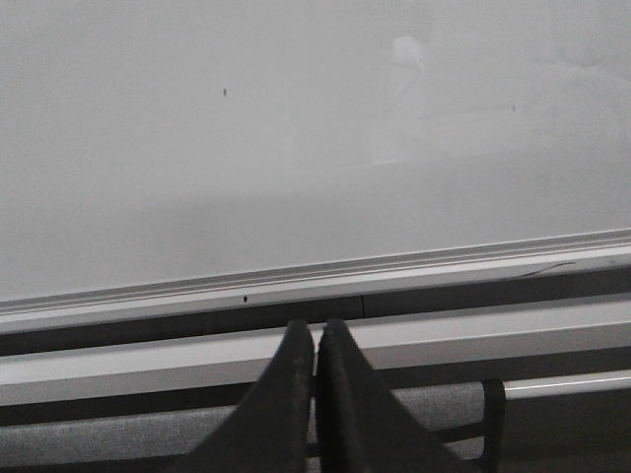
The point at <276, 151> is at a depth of 23 cm.
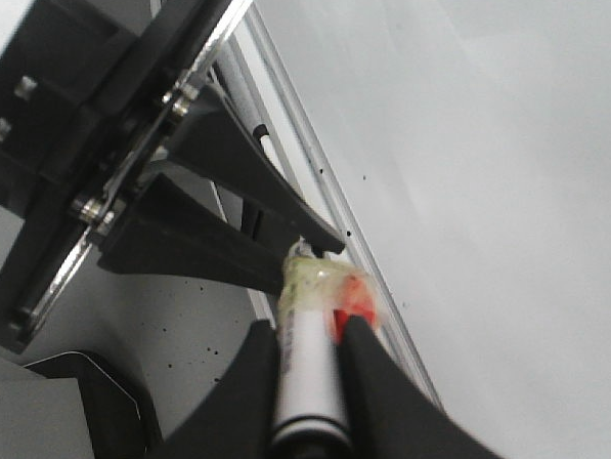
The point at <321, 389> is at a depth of 9 cm.
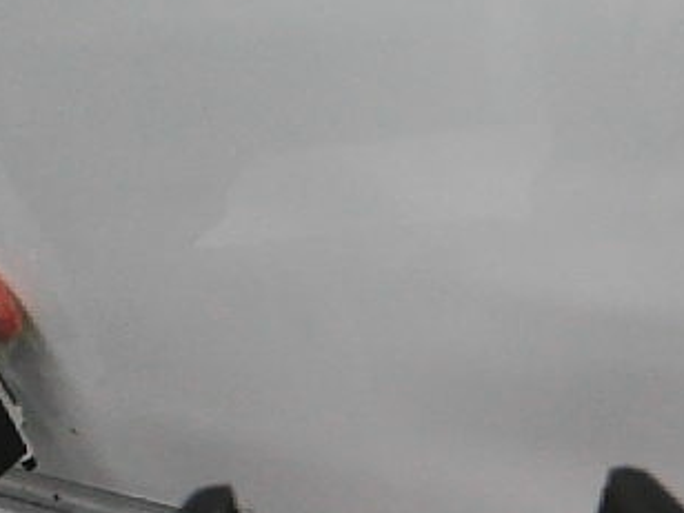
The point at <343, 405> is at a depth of 31 cm.
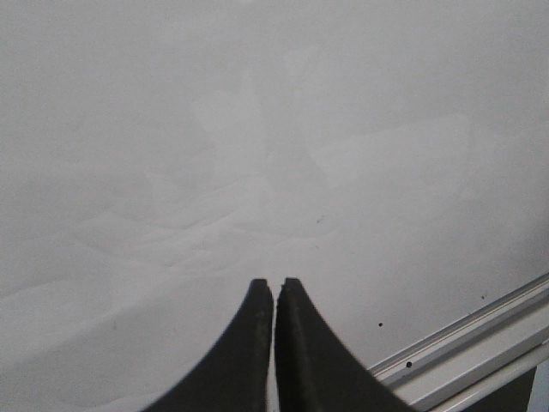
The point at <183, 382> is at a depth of 7 cm.
